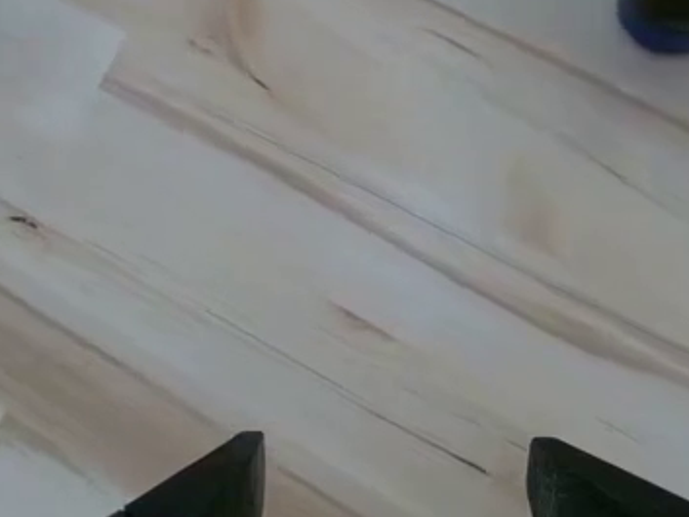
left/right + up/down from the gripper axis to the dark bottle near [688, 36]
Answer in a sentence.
Go 86 millimetres to the right and 77 millimetres up.

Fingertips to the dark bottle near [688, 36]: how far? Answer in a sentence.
The gap is 152 millimetres.

